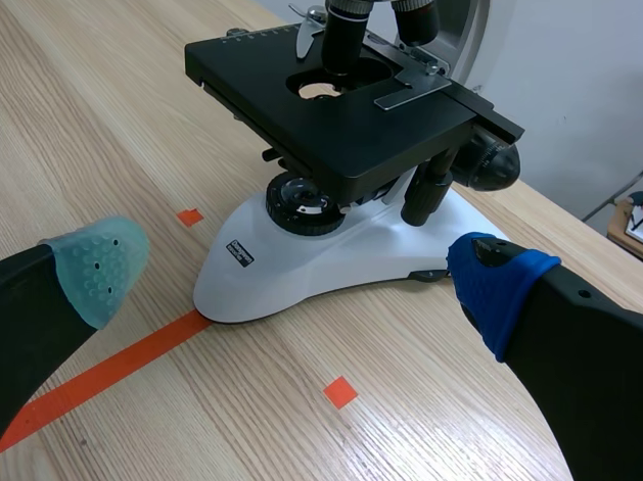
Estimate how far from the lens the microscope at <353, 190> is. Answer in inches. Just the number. 7.4
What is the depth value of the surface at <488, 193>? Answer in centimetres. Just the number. 50.8
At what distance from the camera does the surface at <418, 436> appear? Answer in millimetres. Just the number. 293
